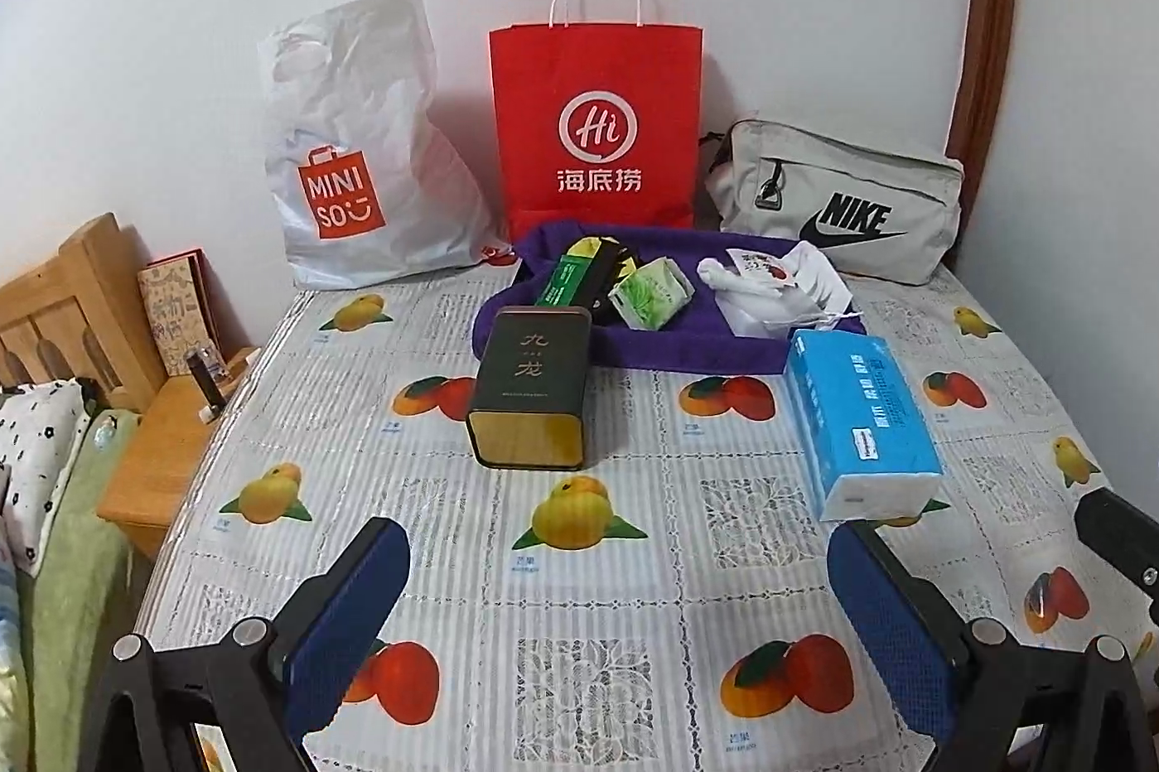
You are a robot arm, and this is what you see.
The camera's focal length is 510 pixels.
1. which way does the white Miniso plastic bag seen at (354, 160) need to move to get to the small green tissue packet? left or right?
right
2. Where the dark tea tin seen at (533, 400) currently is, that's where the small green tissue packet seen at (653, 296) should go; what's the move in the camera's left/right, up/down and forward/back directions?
left 89mm, down 91mm, back 137mm
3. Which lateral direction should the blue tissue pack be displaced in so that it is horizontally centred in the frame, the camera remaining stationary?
left
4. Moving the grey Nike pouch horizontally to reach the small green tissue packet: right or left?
left
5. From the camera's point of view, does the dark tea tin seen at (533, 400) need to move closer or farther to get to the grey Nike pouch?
farther
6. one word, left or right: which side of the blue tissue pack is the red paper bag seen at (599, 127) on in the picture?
left
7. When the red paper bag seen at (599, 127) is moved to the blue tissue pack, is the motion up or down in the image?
down
